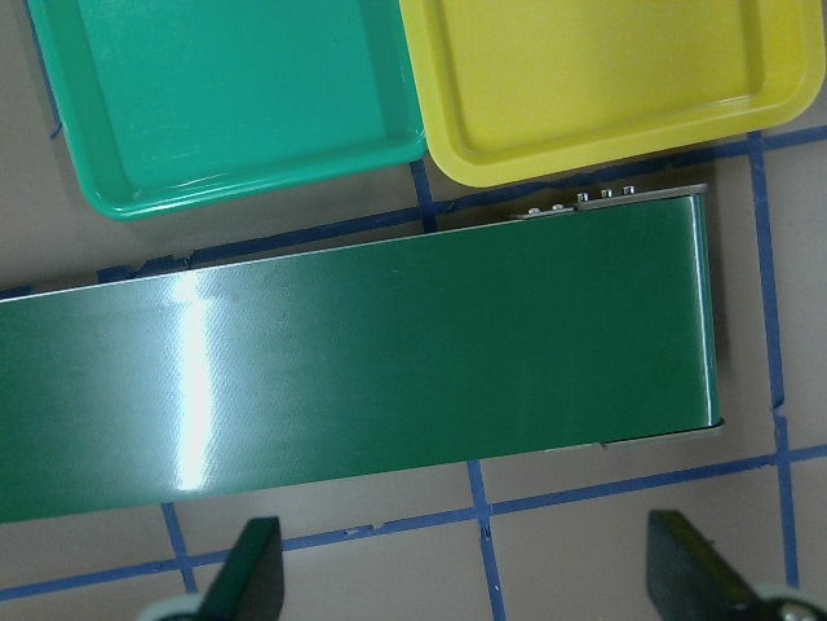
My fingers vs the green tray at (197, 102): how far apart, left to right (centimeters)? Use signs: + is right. -16.7
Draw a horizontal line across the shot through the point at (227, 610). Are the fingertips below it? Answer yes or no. no
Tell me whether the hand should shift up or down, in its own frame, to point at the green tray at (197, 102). up
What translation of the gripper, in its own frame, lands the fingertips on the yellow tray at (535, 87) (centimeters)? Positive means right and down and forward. (7.1, -18.4, 28.2)
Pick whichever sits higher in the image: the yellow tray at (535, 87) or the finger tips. the yellow tray at (535, 87)
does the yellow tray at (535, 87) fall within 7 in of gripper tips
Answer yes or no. no
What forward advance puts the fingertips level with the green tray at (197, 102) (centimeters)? 28.4
